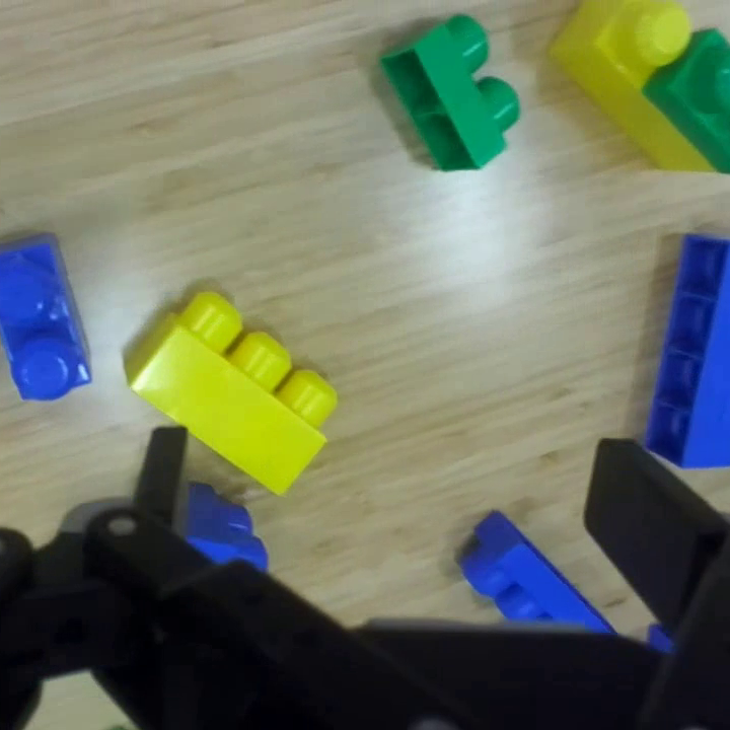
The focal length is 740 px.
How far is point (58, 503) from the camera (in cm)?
38.7
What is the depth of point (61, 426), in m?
0.374
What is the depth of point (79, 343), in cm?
32.2
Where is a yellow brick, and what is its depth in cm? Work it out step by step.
Location: (229, 399)
Opposite edges: (194, 435), (273, 339)
Apparent size = √((273 − 194)² + (435 − 339)²) = 124 px
True size ≈ 6.0 cm
Depth = focal length × true size / apparent size = 740 × 6.0 / 124 = 35.8 cm
